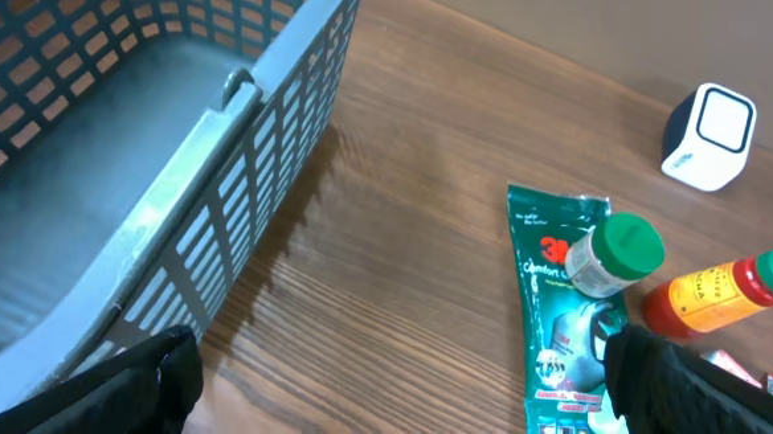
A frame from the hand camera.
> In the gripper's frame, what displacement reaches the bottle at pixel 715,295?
Right by 0.291 m, down by 0.191 m, forward by 0.252 m
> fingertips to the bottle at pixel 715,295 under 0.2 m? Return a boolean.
False
